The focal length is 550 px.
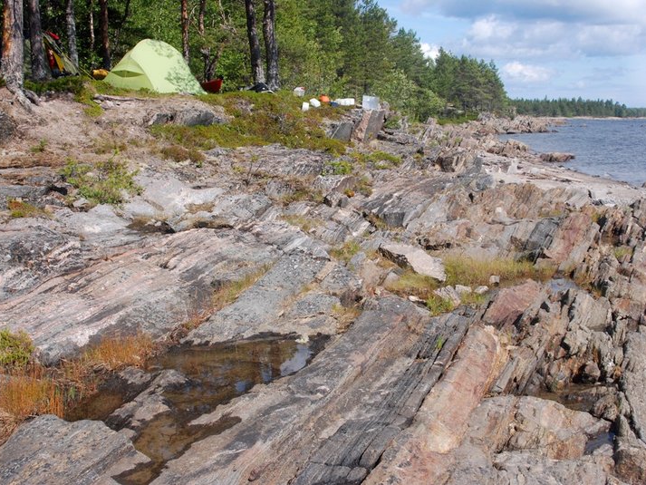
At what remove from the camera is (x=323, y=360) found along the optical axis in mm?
10219

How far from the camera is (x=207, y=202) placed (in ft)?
59.7

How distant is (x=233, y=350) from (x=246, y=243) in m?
4.62

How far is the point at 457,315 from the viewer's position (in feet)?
39.5

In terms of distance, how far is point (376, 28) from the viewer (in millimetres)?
72035

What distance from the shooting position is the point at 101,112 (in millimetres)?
22507

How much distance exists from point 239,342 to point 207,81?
26.3m

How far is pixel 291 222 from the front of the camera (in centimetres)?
1791

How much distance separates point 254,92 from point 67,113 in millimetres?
9989

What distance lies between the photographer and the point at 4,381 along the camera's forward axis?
921 cm

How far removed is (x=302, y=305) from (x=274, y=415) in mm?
4696

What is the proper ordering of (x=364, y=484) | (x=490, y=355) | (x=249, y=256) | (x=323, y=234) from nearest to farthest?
(x=364, y=484) < (x=490, y=355) < (x=249, y=256) < (x=323, y=234)

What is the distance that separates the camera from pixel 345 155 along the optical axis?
25262 millimetres

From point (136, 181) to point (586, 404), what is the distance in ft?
48.0

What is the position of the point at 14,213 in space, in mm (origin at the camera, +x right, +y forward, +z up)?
(-8018, 14284, 752)

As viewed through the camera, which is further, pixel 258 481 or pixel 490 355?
pixel 490 355

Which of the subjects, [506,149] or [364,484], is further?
[506,149]

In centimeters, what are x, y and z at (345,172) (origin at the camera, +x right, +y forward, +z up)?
(92, 2232, 284)

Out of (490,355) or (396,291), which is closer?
(490,355)

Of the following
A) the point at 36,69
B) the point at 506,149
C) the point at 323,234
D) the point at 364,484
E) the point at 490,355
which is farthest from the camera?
the point at 506,149

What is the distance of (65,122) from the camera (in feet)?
69.5

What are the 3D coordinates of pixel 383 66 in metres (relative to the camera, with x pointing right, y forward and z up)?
(7.59, 68.59, 21.97)

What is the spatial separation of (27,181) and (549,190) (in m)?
20.9
